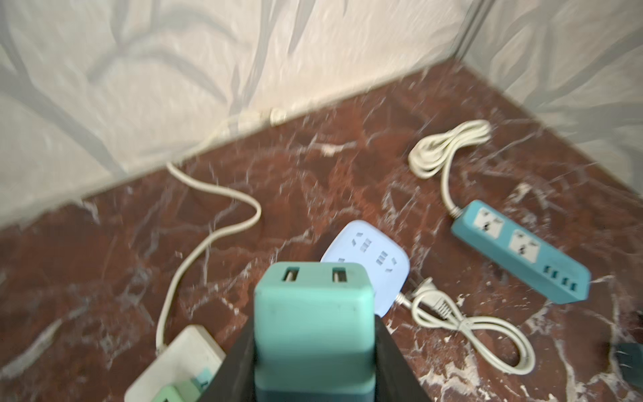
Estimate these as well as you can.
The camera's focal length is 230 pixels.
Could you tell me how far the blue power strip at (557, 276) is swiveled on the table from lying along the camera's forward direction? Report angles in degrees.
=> 55
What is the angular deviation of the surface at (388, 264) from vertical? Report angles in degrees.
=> 88
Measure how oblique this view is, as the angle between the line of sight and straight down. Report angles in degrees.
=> 29
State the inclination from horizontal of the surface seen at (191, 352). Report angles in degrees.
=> 2
